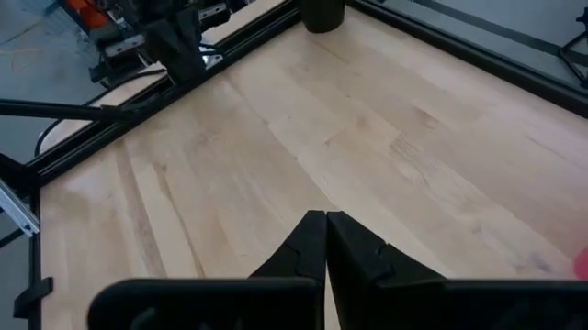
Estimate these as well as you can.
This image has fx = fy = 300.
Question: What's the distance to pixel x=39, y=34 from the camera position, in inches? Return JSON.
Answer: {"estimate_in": 134.9}

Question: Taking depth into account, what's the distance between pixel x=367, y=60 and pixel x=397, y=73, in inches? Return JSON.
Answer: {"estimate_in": 2.7}

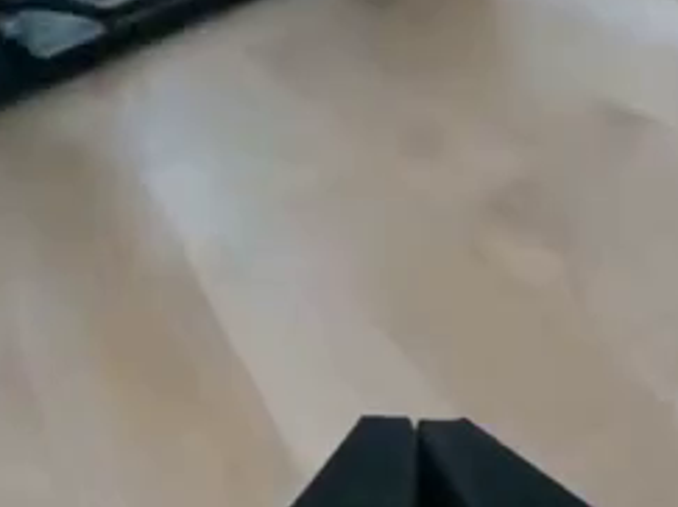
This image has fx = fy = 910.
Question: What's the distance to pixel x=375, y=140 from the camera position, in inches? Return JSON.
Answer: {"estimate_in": 16.5}

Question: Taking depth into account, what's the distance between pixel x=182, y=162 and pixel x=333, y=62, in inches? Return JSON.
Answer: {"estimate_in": 4.4}

